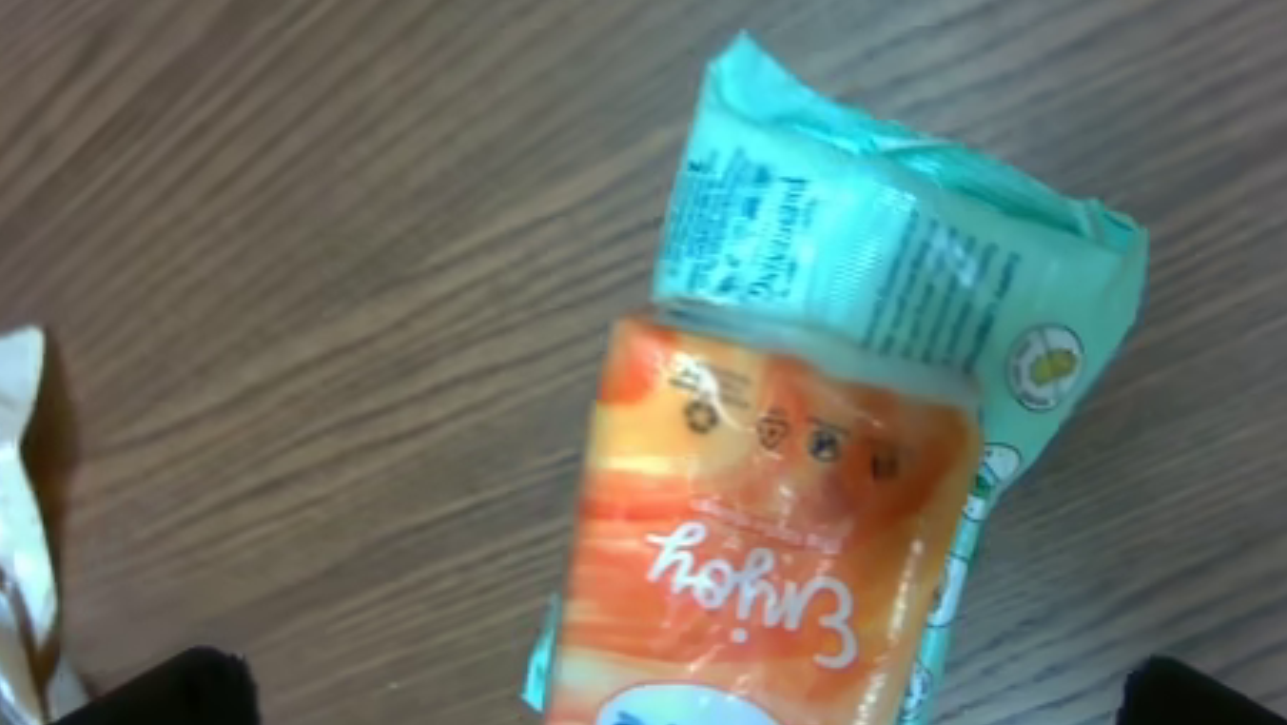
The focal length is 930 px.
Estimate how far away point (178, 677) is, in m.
0.083
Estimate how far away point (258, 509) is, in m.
0.308
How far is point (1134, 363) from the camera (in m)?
0.237
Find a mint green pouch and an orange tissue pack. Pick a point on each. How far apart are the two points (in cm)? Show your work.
Mint green pouch: pixel (854, 232), depth: about 14.1 cm
Orange tissue pack: pixel (786, 449), depth: about 12.5 cm
Gap across the image: about 3.4 cm
Depth gap = 14.1 - 12.5 = 1.6 cm
Total distance = sqrt(gap across the image^2 + depth gap^2) = sqrt(3.4^2 + 1.6^2) = 3.8 cm
